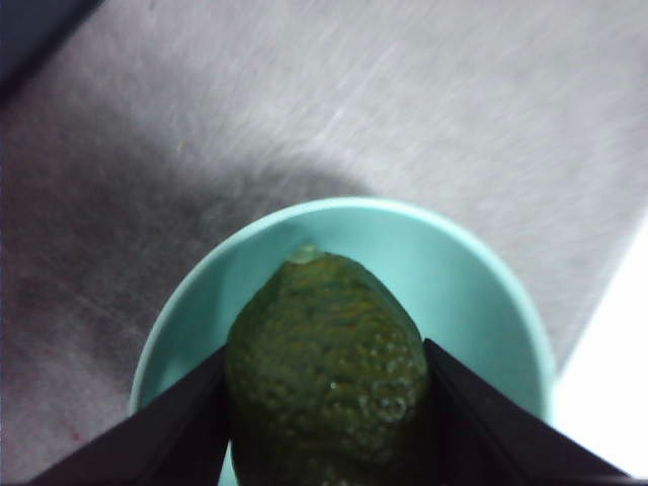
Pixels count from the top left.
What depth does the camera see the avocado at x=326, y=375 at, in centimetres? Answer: 8.3
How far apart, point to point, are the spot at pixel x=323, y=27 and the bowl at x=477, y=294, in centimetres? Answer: 12.9
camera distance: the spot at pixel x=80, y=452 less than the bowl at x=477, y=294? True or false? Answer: true
